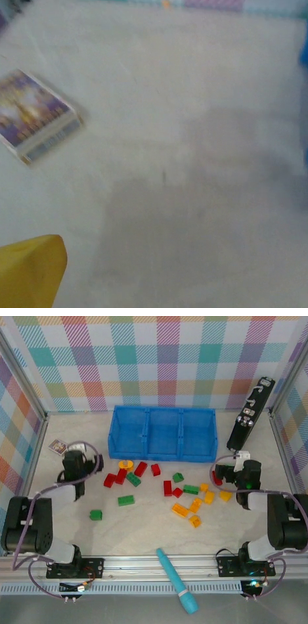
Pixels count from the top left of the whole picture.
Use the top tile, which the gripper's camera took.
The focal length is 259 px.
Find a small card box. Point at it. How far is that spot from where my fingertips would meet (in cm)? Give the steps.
Where the fingertips would meet: pixel (194, 248), depth ≈ 9.3 cm
Small card box: pixel (31, 114), depth ≈ 21.8 cm
Forward = object depth - fingertip depth = 21.8 - 9.3 = 12.5 cm
Right of the fingertips ≈ -13.8 cm
Down from the fingertips ≈ -6.7 cm
Total distance = sqrt(forward^2 + right^2 + down^2) = sqrt(12.5^2 + (-13.8)^2 + (-6.7)^2) = 19.8 cm
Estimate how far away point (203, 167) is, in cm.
21.7
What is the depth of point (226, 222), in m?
0.19
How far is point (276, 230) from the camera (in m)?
0.19
